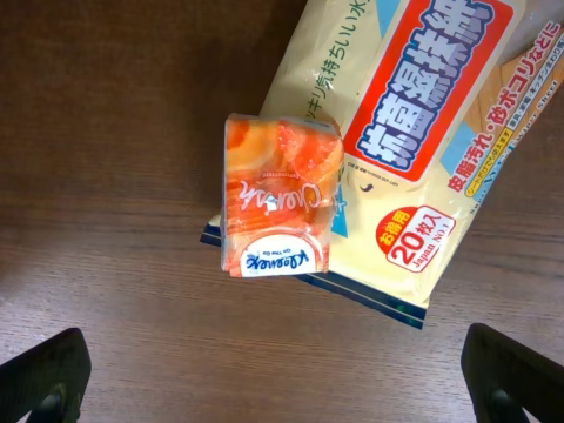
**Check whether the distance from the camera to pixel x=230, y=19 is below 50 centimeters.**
yes

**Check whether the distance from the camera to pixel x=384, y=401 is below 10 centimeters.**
no

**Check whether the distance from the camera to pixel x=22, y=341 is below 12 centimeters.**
no

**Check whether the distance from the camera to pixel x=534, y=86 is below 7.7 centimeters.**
no

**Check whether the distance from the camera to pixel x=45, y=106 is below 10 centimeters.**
no

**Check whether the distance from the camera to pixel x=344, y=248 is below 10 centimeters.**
no

